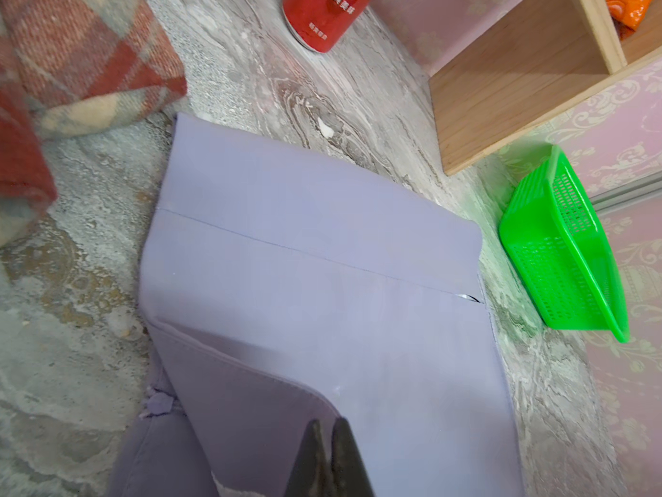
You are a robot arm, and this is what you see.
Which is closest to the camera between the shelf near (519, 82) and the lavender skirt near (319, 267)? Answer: The lavender skirt.
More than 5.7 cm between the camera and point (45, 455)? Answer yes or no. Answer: Yes.
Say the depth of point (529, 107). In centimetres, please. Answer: Roughly 40.6 cm.
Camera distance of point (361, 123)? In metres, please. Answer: Roughly 0.364 m.
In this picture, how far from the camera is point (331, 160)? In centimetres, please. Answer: Roughly 28.3 cm.
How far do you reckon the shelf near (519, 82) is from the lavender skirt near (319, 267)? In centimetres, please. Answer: Roughly 38.5 cm.
